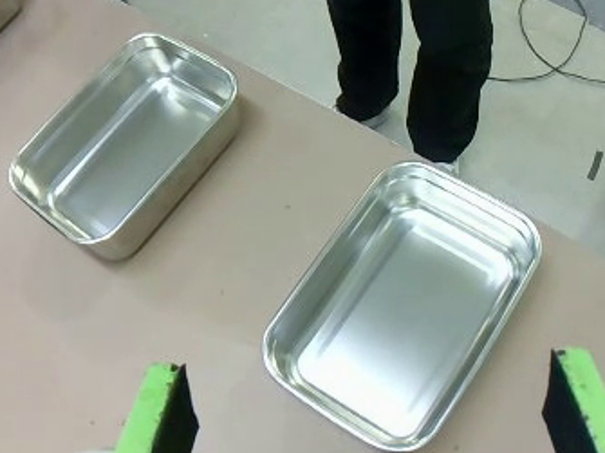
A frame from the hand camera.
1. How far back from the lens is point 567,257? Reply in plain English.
1.6 feet.
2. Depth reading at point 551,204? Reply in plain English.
It's about 4.8 feet away.
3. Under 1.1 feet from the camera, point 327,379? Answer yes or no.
No.
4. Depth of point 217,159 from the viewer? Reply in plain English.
1.8 feet or so.
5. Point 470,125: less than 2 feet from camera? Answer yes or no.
No.
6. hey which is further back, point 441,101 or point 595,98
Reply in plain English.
Point 595,98 is farther.
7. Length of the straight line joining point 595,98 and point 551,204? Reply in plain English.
Roughly 1.2 feet in a straight line.
